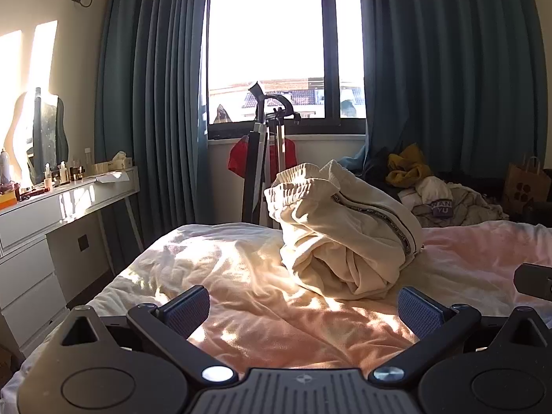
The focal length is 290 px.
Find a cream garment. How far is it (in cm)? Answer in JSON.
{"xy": [350, 238], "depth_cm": 45.2}
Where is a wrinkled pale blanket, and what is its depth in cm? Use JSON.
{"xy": [263, 321], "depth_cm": 41.5}
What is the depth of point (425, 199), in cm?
123.3
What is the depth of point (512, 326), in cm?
7.1
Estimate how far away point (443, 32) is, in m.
1.431
